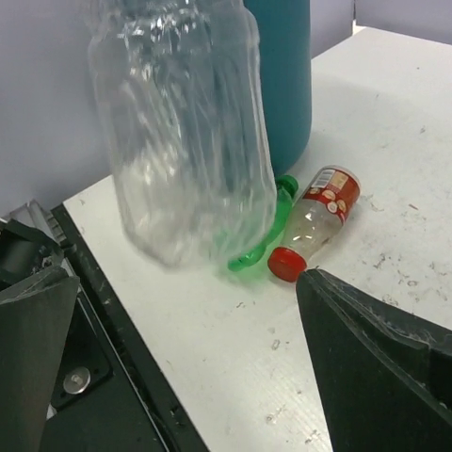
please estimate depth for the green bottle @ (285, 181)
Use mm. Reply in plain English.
The depth of the green bottle @ (285, 181) is 532mm.
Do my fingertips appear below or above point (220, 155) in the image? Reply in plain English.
The fingertips appear below point (220, 155) in the image.
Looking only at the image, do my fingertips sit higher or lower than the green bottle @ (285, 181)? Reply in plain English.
The fingertips are lower in the image.
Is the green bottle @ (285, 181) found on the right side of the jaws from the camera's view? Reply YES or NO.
YES
